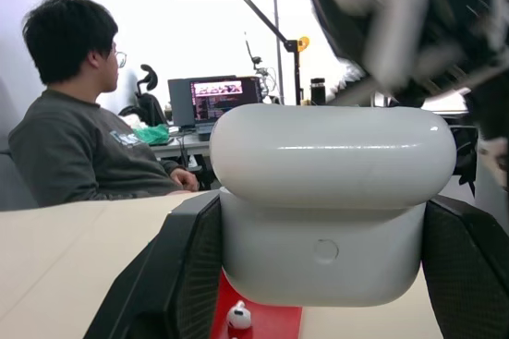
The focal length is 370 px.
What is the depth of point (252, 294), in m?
0.09
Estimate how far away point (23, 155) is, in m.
0.85
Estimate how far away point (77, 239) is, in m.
0.55
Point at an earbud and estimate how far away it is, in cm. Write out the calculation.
Location: (238, 316)
Opposite edges: (238, 302), (238, 329)
Apparent size = 329 - 302 = 27 px
True size ~ 2.2 cm
Distance = focal length * true size / apparent size = 370 * 2.2 / 27 = 30.1 cm
